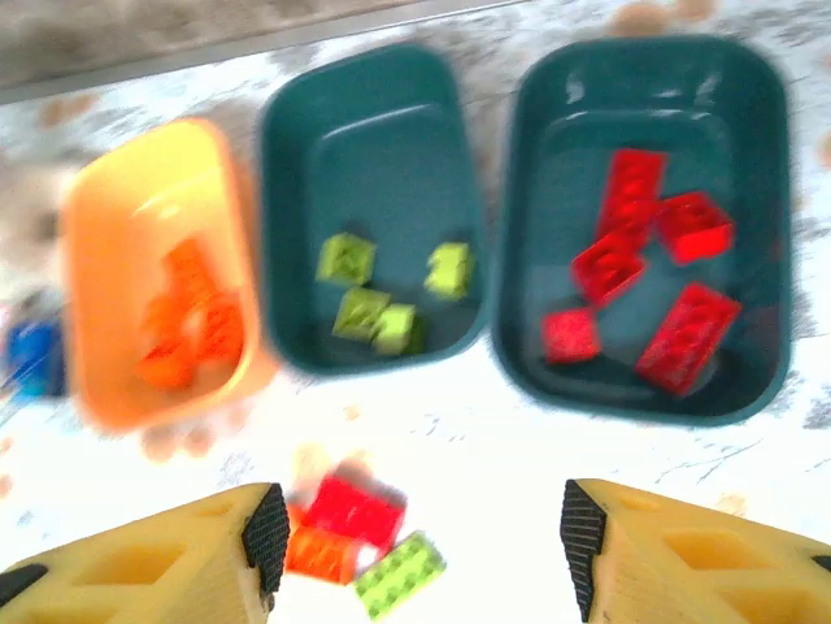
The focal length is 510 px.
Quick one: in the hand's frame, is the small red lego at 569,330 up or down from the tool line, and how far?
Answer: Down: 83 mm.
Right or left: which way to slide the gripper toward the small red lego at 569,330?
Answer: Right.
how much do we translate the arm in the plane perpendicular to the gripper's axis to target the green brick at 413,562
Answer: Left: 4 mm, down: 230 mm.
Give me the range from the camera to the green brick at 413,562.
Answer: 345 mm.
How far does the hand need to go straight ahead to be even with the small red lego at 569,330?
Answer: 230 mm.
